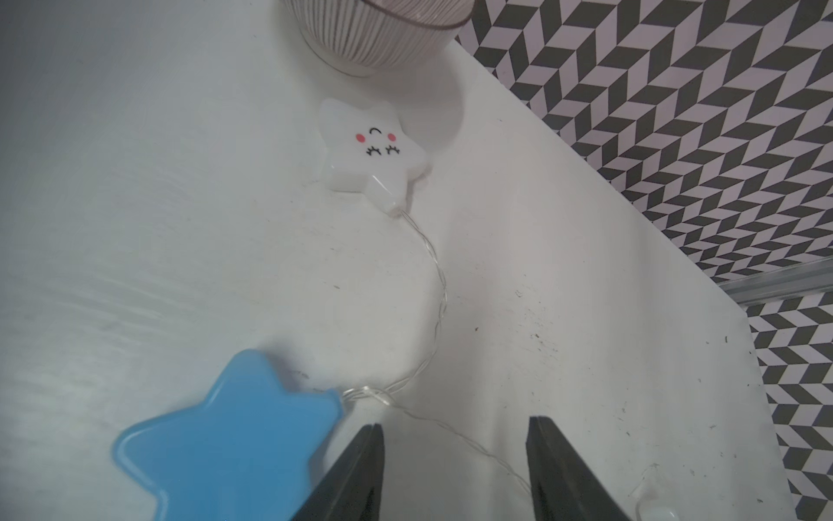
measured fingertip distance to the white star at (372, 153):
13.2 centimeters.
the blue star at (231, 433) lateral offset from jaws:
6.4 centimeters left.
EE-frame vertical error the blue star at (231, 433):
0.2 centimeters down.
